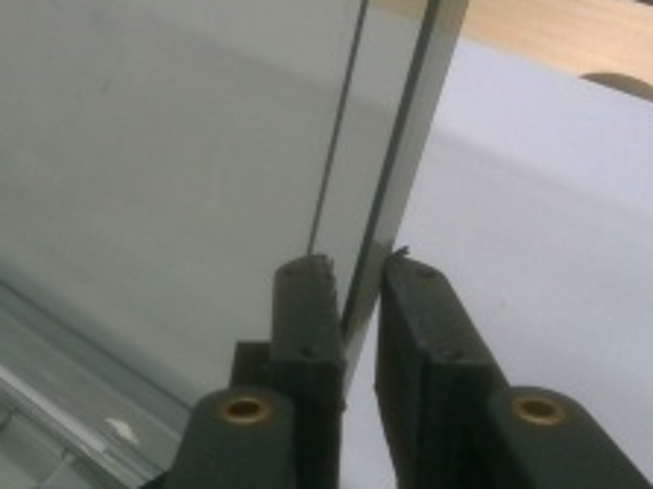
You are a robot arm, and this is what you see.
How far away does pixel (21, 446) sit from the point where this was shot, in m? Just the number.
0.183
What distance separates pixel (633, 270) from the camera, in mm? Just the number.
215
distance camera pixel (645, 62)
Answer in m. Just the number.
0.309
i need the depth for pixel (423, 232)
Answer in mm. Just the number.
228
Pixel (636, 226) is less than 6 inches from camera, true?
no
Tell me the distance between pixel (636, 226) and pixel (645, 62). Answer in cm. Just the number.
12.2
